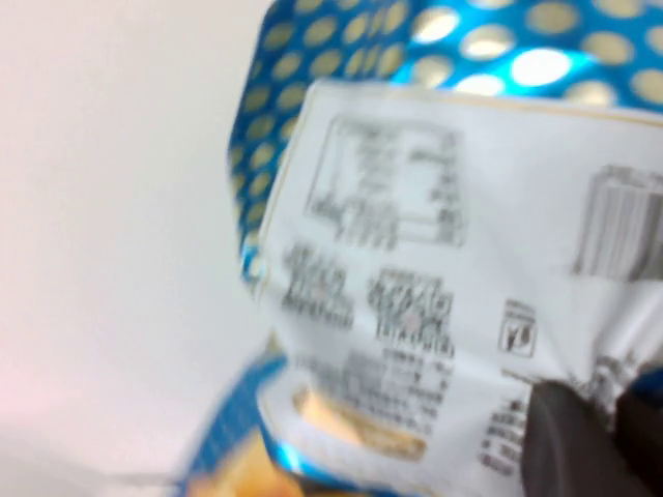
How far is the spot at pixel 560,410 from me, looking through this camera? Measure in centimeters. 10.3 centimeters.
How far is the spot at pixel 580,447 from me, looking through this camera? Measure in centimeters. 9.1 centimeters.
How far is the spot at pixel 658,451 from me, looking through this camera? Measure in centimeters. 9.3 centimeters.
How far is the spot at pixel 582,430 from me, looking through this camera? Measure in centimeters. 9.6 centimeters.
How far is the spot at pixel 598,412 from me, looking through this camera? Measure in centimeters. 10.3 centimeters.
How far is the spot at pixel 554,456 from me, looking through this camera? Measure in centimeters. 9.7 centimeters.
